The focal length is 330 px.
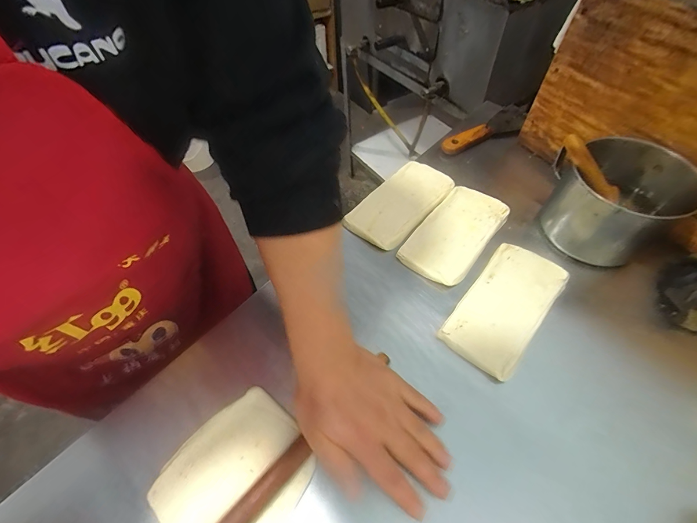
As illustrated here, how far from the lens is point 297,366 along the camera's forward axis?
30.8cm

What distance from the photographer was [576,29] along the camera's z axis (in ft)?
1.479

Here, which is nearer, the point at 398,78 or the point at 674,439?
the point at 674,439

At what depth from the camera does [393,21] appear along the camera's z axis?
975 millimetres

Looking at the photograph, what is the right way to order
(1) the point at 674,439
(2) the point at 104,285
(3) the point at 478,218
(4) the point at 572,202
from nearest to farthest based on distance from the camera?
(2) the point at 104,285
(1) the point at 674,439
(4) the point at 572,202
(3) the point at 478,218

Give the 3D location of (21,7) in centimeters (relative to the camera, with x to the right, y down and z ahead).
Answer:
(-13.7, -10.7, 13.8)

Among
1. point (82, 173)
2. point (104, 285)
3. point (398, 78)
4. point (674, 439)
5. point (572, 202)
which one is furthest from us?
point (398, 78)

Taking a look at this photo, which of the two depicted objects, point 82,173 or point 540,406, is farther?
point 540,406

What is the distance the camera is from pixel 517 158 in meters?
0.593

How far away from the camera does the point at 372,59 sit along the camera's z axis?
1.127m

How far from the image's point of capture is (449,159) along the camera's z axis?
0.591m

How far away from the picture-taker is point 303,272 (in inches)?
11.37

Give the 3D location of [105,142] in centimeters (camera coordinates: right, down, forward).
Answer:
(-14.1, -6.9, 19.1)

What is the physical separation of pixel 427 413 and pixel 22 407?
5.059 ft

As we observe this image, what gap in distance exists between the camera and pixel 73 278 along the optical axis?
251mm

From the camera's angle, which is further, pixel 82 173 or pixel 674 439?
pixel 674 439

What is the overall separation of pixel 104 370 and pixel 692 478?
71.1cm

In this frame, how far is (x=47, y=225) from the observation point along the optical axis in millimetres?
200

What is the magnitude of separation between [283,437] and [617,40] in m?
0.622

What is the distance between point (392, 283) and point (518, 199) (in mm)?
296

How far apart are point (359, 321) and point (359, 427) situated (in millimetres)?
139

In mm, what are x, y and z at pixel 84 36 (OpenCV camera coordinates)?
(-121, -103, 150)

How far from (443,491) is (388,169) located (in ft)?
4.450
